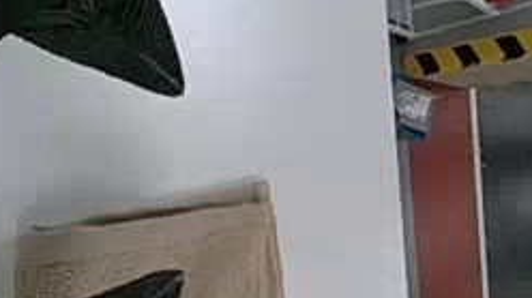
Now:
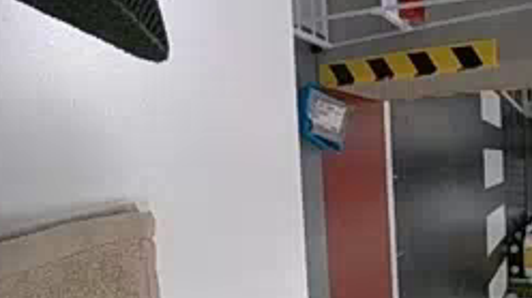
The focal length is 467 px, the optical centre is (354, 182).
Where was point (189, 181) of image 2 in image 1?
[302, 163]
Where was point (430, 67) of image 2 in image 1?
[518, 51]
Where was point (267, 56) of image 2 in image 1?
[364, 49]
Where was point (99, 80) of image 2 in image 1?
[231, 78]
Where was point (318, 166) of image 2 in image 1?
[405, 156]
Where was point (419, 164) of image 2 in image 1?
[508, 151]
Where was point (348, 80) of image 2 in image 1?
[434, 69]
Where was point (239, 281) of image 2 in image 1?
[344, 254]
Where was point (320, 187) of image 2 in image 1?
[407, 177]
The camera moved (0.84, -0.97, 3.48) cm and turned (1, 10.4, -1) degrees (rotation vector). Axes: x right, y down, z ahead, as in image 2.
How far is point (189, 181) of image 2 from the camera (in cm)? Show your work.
Same point in image 1: (302, 163)
Lens distortion: small
Without the rotation = (302, 163) rotated by (-1, -10.4, 1) degrees = (214, 169)
Parallax in x = 214 - 189 = 25 px
Pixels from centre = 214 - 354 = -140 px
Depth = (focal length × move right - pixels from centre × move ahead) / parallax = (467 × 0.84 - (-140) × 3.48) / 25 = (392.28 - (-487.2)) / 25 = 879.48 / 25 = 35.2 cm
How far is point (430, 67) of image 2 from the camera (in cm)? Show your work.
Same point in image 1: (518, 51)
Lens distortion: small
Without the rotation = (518, 51) rotated by (-1, -10.4, 1) degrees = (429, 67)
Parallax in x = 429 - 430 = -1 px, too small to triangulate
Estimated depth ≈ 193.7 cm
